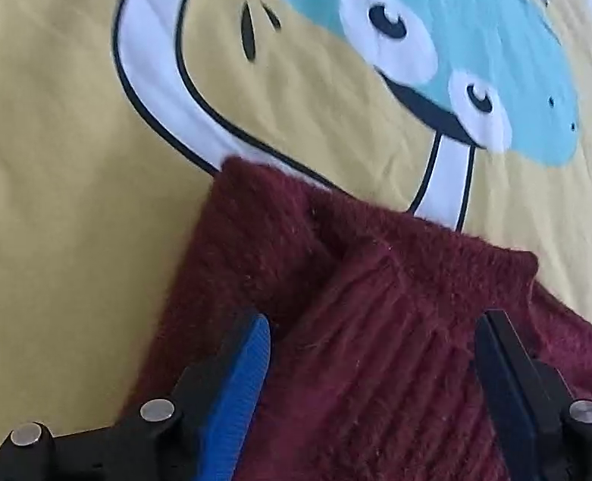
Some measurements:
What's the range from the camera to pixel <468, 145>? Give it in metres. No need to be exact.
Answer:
0.29
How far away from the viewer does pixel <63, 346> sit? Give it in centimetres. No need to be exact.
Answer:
16
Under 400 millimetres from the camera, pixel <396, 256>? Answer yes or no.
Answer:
yes
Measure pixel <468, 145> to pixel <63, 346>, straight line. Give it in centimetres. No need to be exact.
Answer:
27
